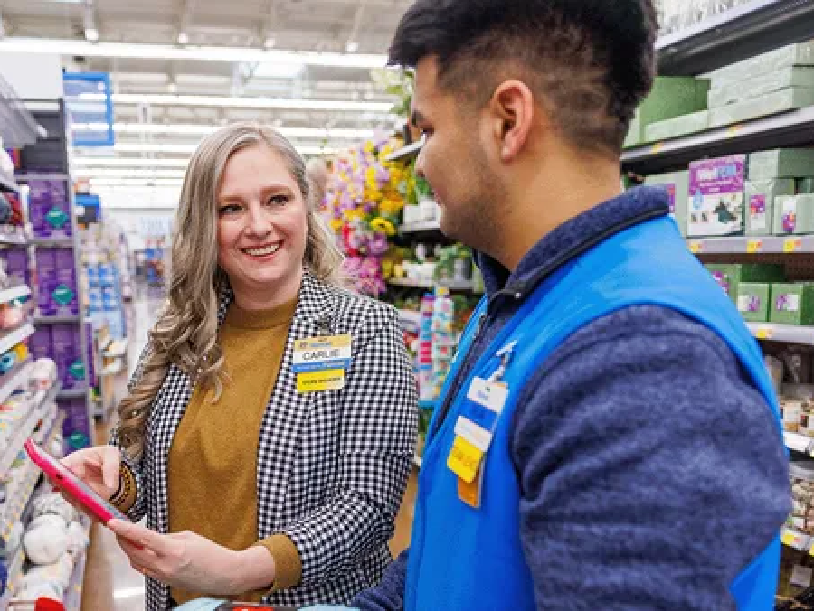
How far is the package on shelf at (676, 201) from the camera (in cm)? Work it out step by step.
Edge pixels: (685, 169), (685, 236)
Actual span ≈ 28.4 cm
Span in the image = 236 - 169 = 67 px
Focal length ≈ 680 px
Distance from the camera = focal length * actual span / span in the image = 680 * 28.4 / 67 = 288.2 cm
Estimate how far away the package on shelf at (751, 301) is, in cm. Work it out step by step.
Edge pixels: (753, 282), (753, 321)
Actual span ≈ 15.8 cm
Span in the image = 321 - 282 = 39 px
Distance from the camera = focal length * actual span / span in the image = 680 * 15.8 / 39 = 275.5 cm
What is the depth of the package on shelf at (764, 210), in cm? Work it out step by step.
Edge pixels: (770, 179), (770, 234)
Actual span ≈ 21.0 cm
Span in the image = 234 - 179 = 55 px
Distance from the camera = focal length * actual span / span in the image = 680 * 21.0 / 55 = 259.6 cm
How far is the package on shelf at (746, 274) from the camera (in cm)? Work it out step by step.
Edge pixels: (707, 270), (783, 269)
Actual span ≈ 31.5 cm
Span in the image = sqrt((783 - 707)^2 + (270 - 269)^2) = 76 px
Distance from the camera = focal length * actual span / span in the image = 680 * 31.5 / 76 = 281.8 cm
